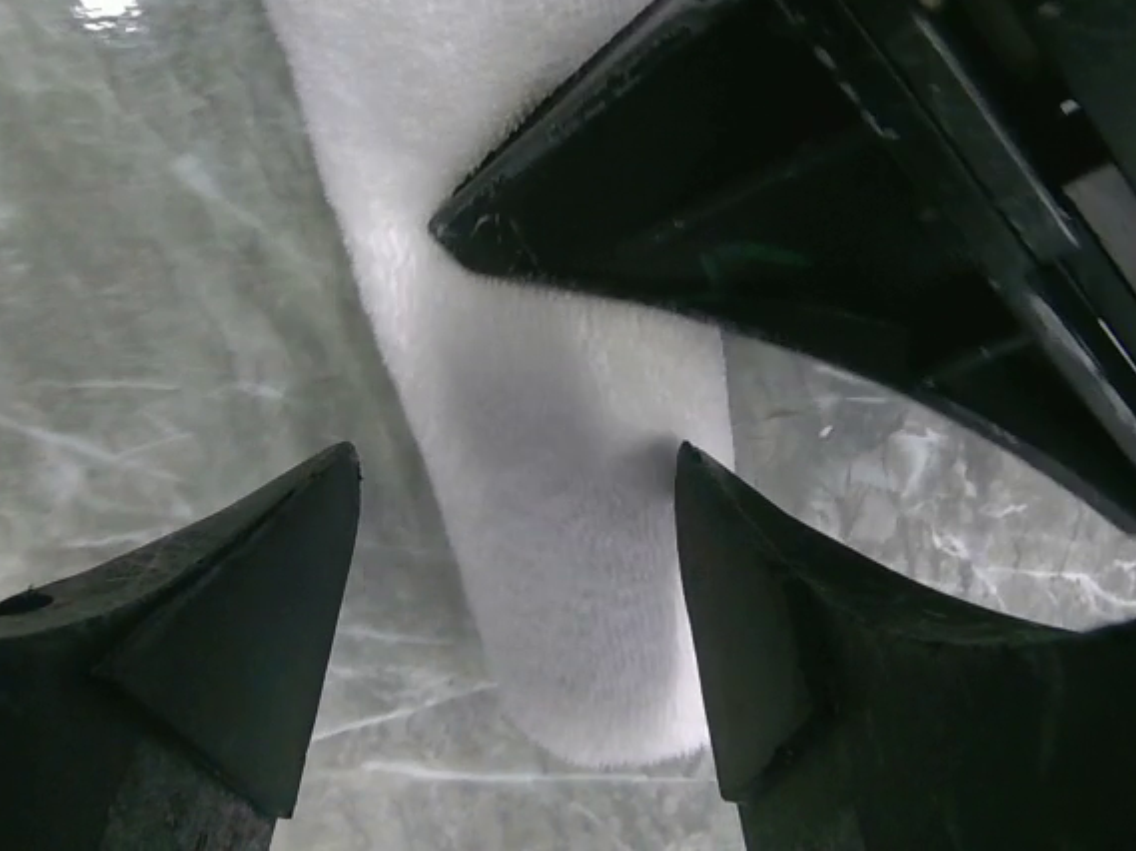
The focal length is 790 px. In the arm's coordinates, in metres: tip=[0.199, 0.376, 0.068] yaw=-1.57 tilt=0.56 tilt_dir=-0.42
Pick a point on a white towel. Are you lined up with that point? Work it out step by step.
White towel: at (430, 12)
Where the gripper would land: (502, 441)
Error right in the picture: about -0.011 m
Error up in the picture: about 0.079 m
Picture right, in the arm's axes = (cos(yaw), sin(yaw)) = (cos(-1.57), sin(-1.57)) = (0.001, -1.000)
Picture up, in the arm's axes = (-sin(yaw), cos(yaw)) = (1.000, 0.001)
Move = error right * picture right + error up * picture up = -0.011 * (0.001, -1.000) + 0.079 * (1.000, 0.001) = (0.079, 0.011) m
New position = tip + move = (0.199, 0.376) + (0.079, 0.011) = (0.278, 0.387) m
Distance to move = sqrt(0.079^2 + 0.011^2) = 0.080 m
Lined up (within 0.02 m)? 0.080 >= 0.02, so no
